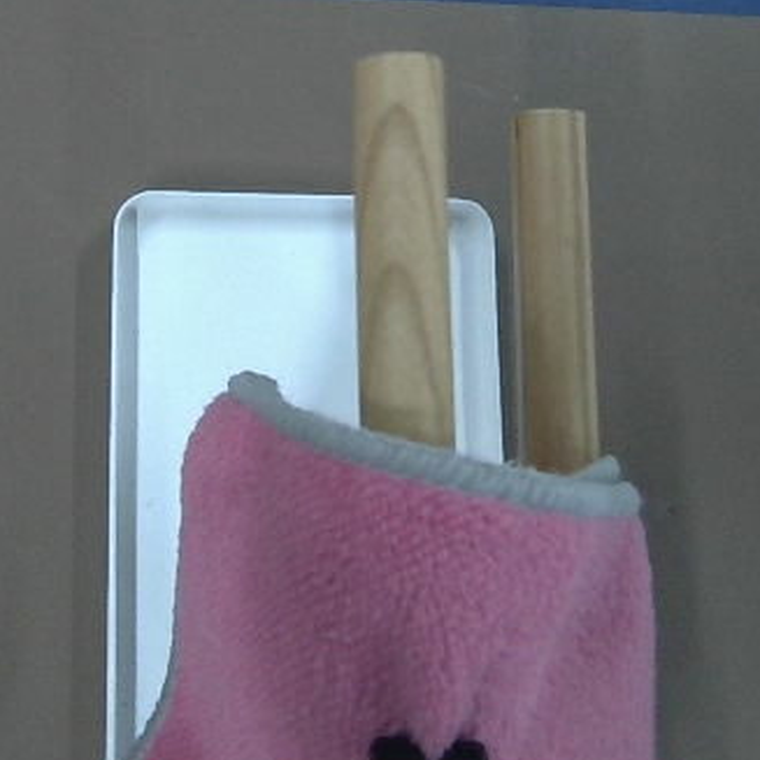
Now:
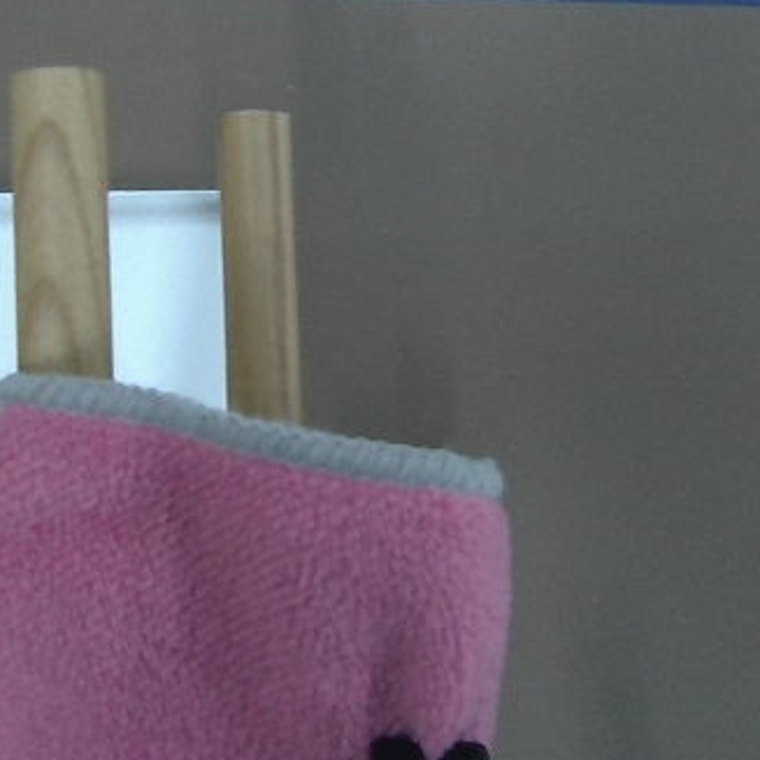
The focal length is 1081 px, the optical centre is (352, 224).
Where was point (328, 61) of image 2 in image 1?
[553, 73]
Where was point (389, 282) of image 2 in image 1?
[611, 298]
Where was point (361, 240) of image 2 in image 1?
hidden
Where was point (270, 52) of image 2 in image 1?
[497, 62]
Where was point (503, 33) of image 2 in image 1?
[726, 49]
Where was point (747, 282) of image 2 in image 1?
out of view
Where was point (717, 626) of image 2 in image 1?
out of view
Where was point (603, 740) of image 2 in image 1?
out of view
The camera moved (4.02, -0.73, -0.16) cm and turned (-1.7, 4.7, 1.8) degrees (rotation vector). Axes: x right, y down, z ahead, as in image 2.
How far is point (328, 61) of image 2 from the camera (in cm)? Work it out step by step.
Same point in image 1: (553, 73)
Lens distortion: small
Corrected for the turn = (553, 73) rotated by (1.7, -4.7, -1.8) degrees = (458, 37)
Shift in x = 458 - 328 = 130 px
Pixels from centre = 458 - 352 = 106 px
Depth = (focal length × move right - pixels from centre × move ahead) / shift = (1081 × 4.02 - 106 × (-0.16)) / 130 = (4345.62 - (-16.96)) / 130 = 4362.58 / 130 = 33.6 cm
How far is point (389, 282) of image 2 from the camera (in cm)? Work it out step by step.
Same point in image 1: (611, 298)
Lens distortion: small
Corrected for the turn = (611, 298) rotated by (1.7, -4.7, -1.8) degrees = (520, 258)
Shift in x = 520 - 389 = 131 px
Pixels from centre = 520 - 352 = 168 px
Depth = (focal length × move right - pixels from centre × move ahead) / shift = (1081 × 4.02 - 168 × (-0.16)) / 131 = (4345.62 - (-26.88)) / 131 = 4372.5 / 131 = 33.4 cm
